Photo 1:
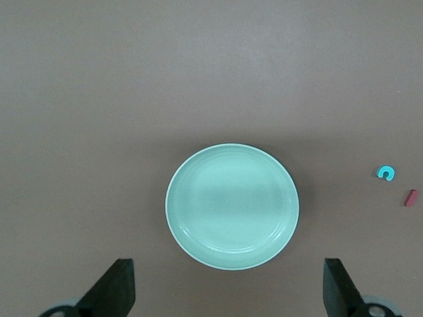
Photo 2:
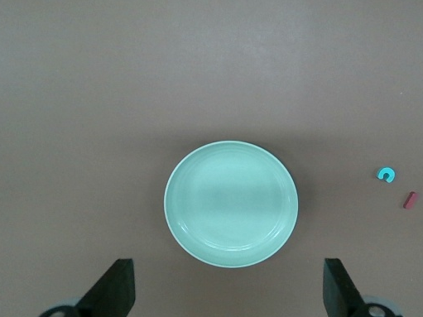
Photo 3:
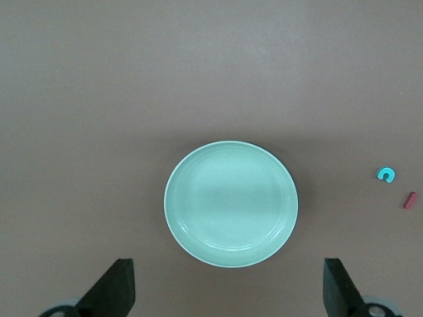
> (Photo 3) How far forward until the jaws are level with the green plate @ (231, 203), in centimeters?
32.6 cm.
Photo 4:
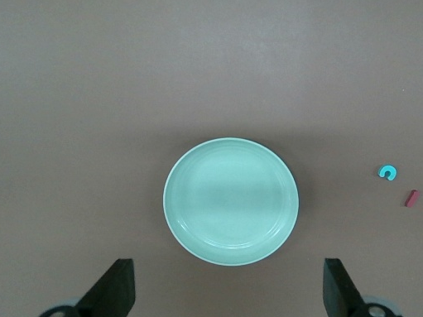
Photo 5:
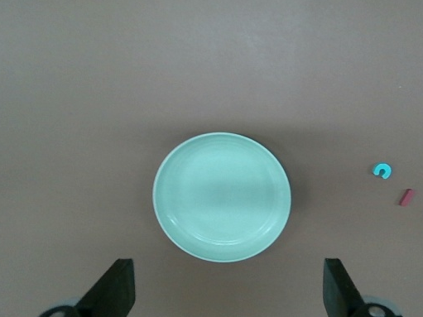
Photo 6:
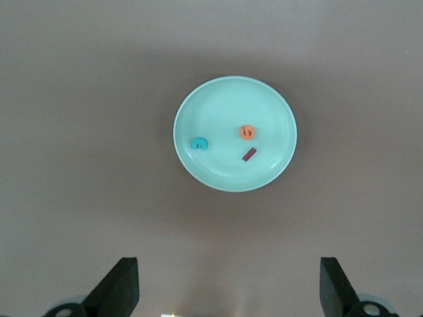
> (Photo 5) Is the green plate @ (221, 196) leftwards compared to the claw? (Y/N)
Y.
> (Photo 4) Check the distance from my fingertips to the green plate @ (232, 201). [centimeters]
32.7 cm.
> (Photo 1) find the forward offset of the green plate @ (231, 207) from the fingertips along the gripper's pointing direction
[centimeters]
32.8 cm.
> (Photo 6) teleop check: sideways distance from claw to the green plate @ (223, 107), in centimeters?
Left by 3.4 cm.
